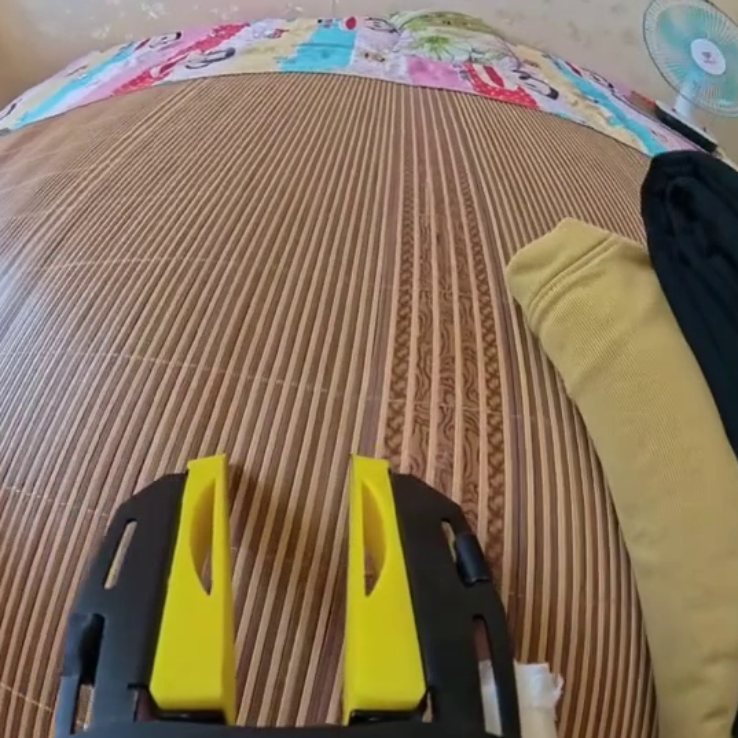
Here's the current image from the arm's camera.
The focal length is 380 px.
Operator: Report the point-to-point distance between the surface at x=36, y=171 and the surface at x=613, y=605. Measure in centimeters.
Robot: 72.8
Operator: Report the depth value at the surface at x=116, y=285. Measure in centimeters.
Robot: 22.5
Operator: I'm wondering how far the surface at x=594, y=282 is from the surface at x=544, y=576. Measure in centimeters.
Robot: 15.5
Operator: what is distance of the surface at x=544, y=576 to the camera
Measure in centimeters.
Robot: 14.5
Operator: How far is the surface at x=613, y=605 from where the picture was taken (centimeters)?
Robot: 14.0
